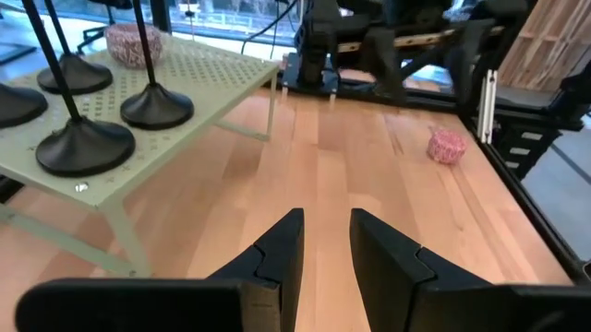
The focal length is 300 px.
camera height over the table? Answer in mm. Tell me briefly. The camera is 311 mm above the table.
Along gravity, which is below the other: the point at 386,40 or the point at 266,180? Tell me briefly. The one that's lower is the point at 266,180.
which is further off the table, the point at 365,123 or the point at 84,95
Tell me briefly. Of the point at 365,123 and the point at 84,95, the point at 84,95 is higher.
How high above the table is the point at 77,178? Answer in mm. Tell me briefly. Relative to the table, the height of the point at 77,178 is 139 mm.
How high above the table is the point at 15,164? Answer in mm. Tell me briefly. Measured up from the table, the point at 15,164 is at 138 mm.
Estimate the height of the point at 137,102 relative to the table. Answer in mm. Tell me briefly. Relative to the table, the height of the point at 137,102 is 155 mm.
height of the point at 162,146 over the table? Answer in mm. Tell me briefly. Relative to the table, the height of the point at 162,146 is 138 mm.
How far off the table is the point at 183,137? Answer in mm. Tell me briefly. The point at 183,137 is 139 mm above the table.
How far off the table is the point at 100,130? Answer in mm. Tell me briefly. The point at 100,130 is 159 mm above the table.
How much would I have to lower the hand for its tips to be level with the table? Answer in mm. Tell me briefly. To bring its tips level with the table, the hand must descend 228 mm.
